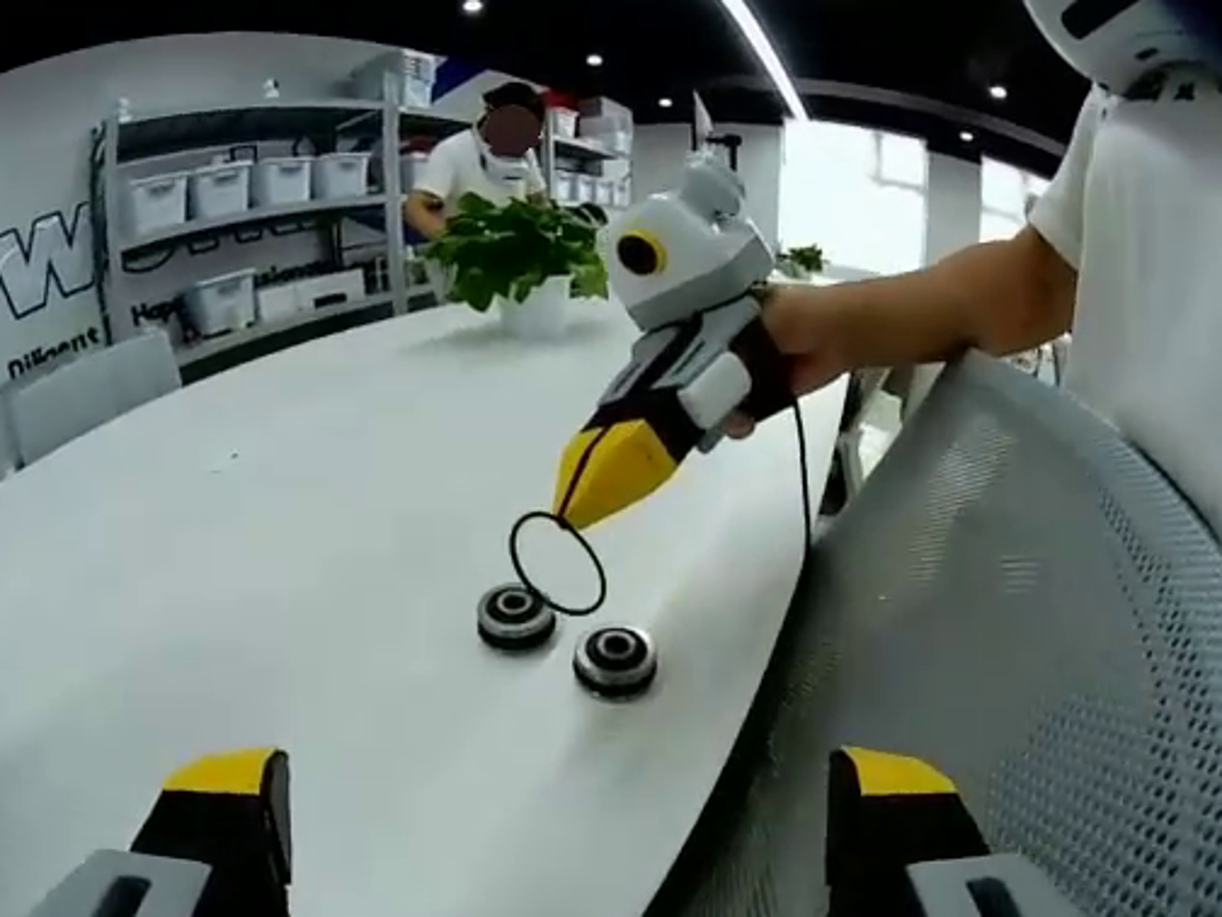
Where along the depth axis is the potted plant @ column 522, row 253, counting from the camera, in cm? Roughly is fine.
Estimated at 85 cm.
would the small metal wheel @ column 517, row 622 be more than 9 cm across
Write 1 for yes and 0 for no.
0
